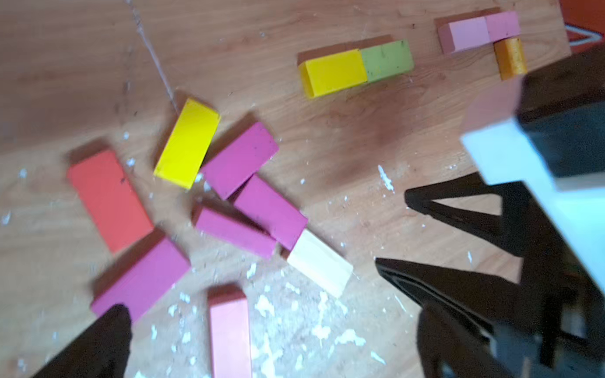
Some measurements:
Depth of the spot at column 184, row 93 from the viewer, in millimeters? 214mm
So how far is the spot at column 395, row 201 from the orange seen at column 511, row 58, in millimeters? 229mm
What's the z-distance of the orange seen at column 511, row 58 from the camera, in millimeters? 363mm
depth of the spot at column 126, row 116
Use millimeters. 197mm
Is the spot at column 333, row 306 located more distant from the camera compared to the spot at column 138, row 272? yep
What's the distance from my viewpoint to the spot at column 129, row 216, in millimeters? 190mm
